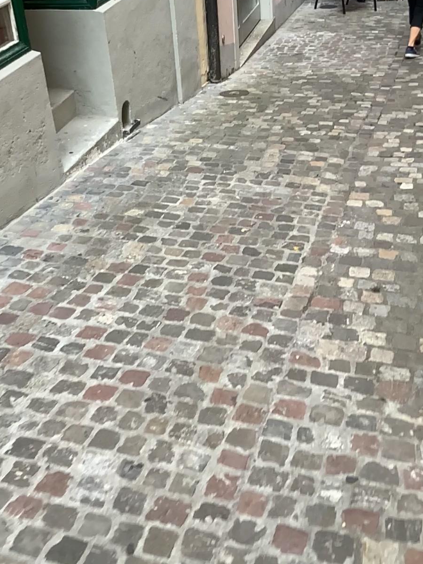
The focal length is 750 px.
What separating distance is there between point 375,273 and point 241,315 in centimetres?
67

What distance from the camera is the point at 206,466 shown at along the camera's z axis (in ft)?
7.16

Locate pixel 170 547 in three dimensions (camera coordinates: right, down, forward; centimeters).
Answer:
(-10, 66, 192)

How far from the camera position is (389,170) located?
4307mm

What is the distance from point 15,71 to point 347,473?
2578mm

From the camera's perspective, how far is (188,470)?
2.17 metres

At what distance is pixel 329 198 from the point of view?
3.96m

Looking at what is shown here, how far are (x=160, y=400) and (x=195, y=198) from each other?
5.67 ft

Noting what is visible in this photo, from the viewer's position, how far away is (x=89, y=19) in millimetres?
4626

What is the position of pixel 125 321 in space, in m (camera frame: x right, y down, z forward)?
(-0.33, 0.15, 2.87)

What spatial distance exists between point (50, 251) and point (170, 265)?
58 centimetres

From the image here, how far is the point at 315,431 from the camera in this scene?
231cm

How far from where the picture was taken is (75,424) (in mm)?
2341

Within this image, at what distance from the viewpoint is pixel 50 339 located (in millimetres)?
2763

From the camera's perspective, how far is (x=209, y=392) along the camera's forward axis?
2488 mm

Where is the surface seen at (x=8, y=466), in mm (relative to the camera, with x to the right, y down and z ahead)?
(-576, 522, 2165)
